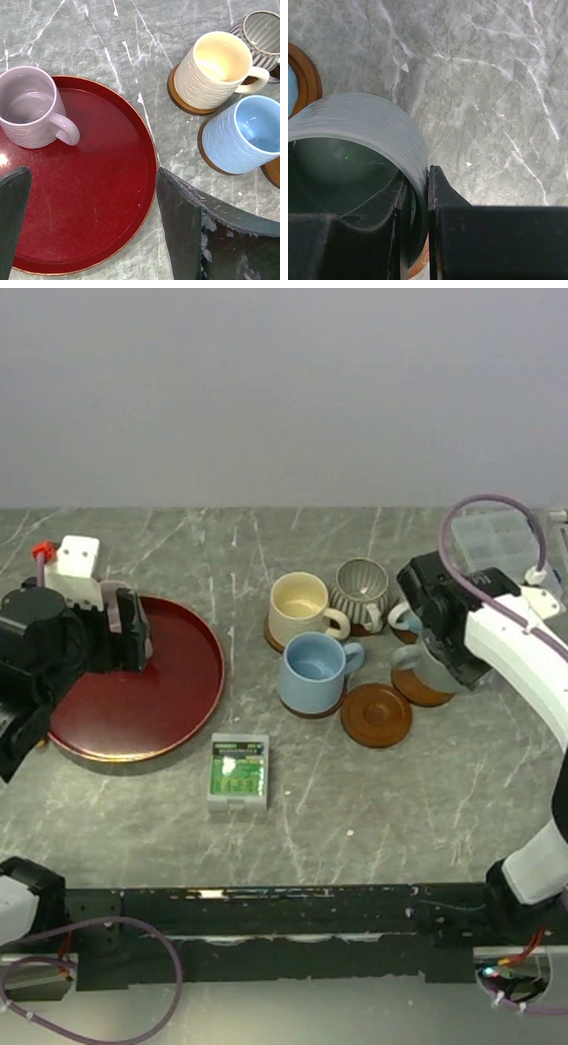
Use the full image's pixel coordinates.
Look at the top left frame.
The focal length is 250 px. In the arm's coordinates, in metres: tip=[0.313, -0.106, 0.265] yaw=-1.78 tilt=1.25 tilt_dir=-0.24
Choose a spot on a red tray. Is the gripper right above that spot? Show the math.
Red tray: at (101, 233)
Going straight down, the gripper lands at: (84, 210)
Gap right in the image: about 0.025 m
Gap up in the image: about -0.032 m
Image right, in the arm's axes = (cos(yaw), sin(yaw)) = (cos(-1.78), sin(-1.78)) = (-0.208, -0.978)
Image up, in the arm's axes = (-sin(yaw), cos(yaw)) = (0.978, -0.208)
Move = gap right * image right + gap up * image up = 0.025 * (-0.208, -0.978) + (-0.032) * (0.978, -0.208) = (-0.036, -0.018) m
Goal = tip + move = (0.313, -0.106) + (-0.036, -0.018) = (0.277, -0.124) m
Length of the move = sqrt((-0.036)^2 + (-0.018)^2) = 0.040 m
Lined up (within 0.02 m)? 0.040 >= 0.02, so no
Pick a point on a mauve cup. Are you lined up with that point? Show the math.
Mauve cup: at (28, 108)
Going straight down, the gripper lands at: (84, 210)
Gap right in the image: about -0.099 m
Gap up in the image: about 0.164 m
Image right, in the arm's axes = (cos(yaw), sin(yaw)) = (cos(-1.78), sin(-1.78)) = (-0.208, -0.978)
Image up, in the arm's axes = (-sin(yaw), cos(yaw)) = (0.978, -0.208)
Move = gap right * image right + gap up * image up = -0.099 * (-0.208, -0.978) + 0.164 * (0.978, -0.208) = (0.181, 0.063) m
Goal = tip + move = (0.313, -0.106) + (0.181, 0.063) = (0.494, -0.043) m
Length of the move = sqrt(0.181^2 + 0.063^2) = 0.192 m
Lined up (within 0.02 m)? 0.192 >= 0.02, so no
